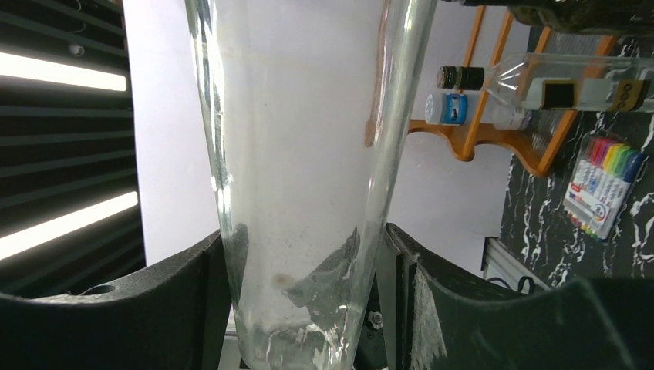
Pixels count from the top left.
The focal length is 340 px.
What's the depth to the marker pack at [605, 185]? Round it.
0.49m, roughly.
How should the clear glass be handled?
Gently, without squeezing too hard.
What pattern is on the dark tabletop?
It has pale, marble-like veins running across a dark surface.
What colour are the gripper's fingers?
Black
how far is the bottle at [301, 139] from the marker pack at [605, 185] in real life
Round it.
About 0.58m, straight-line.
